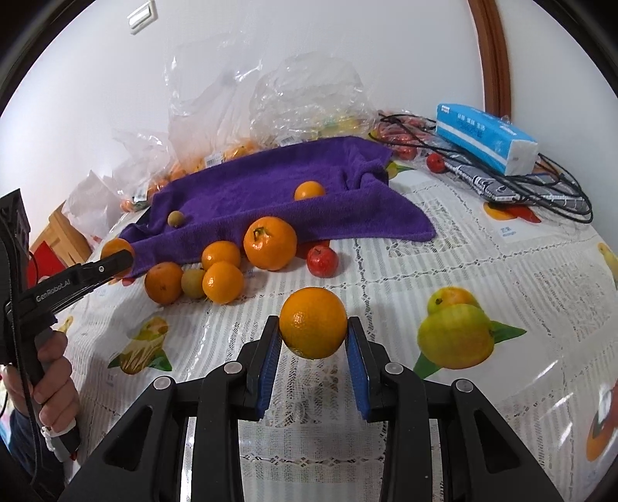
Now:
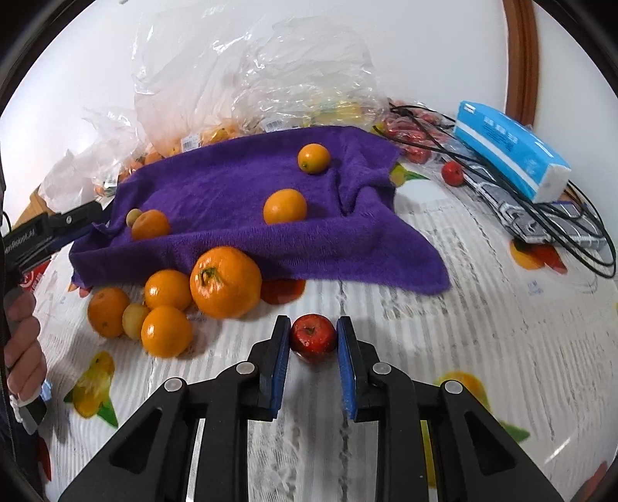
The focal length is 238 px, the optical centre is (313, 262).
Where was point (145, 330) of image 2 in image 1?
[206, 282]
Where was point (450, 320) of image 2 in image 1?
[439, 255]
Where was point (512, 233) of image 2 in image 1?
[486, 198]
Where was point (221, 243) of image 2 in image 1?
[266, 214]
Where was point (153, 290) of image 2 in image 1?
[209, 257]
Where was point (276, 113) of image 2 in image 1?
[288, 130]
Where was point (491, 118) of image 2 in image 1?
[463, 114]
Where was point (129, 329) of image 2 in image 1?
[188, 286]
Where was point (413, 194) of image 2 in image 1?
[405, 181]
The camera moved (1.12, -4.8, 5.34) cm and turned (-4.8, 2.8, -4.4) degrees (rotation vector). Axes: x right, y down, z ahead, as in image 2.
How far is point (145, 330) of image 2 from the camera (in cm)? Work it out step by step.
Same point in image 1: (206, 282)
Lens distortion: too large to triangulate
Depth ≈ 11.1 cm
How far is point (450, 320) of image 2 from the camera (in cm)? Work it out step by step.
Same point in image 1: (439, 255)
Lens distortion: too large to triangulate
Depth ≈ 12.3 cm
